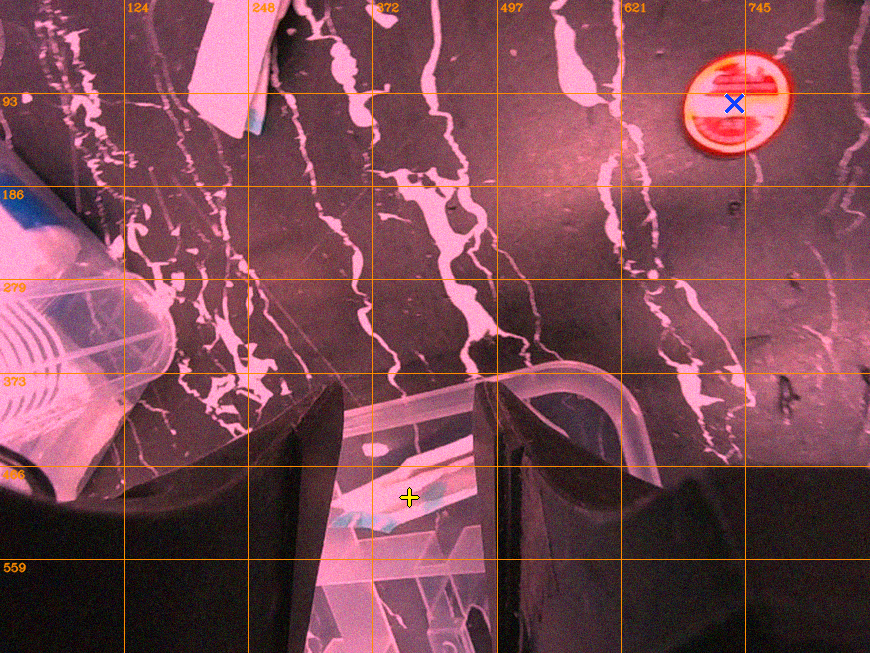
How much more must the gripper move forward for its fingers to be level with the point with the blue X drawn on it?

1.9 in from the fingertips.

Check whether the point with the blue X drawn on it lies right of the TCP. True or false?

True.

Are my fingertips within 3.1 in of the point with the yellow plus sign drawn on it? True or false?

True.

